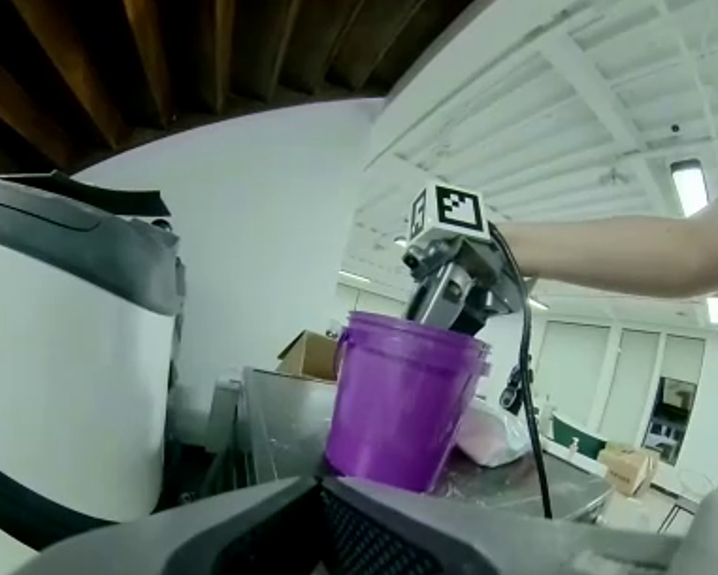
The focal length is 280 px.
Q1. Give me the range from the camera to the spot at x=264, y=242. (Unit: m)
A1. 1.545 meters

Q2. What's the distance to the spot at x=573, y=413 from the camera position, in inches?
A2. 181.5 inches

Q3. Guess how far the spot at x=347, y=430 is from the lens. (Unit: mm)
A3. 258 millimeters

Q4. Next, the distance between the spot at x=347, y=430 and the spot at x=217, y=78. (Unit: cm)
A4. 145.7 centimeters

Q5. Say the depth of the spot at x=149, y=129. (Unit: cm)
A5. 114.7 centimeters

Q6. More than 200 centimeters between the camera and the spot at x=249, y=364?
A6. nope

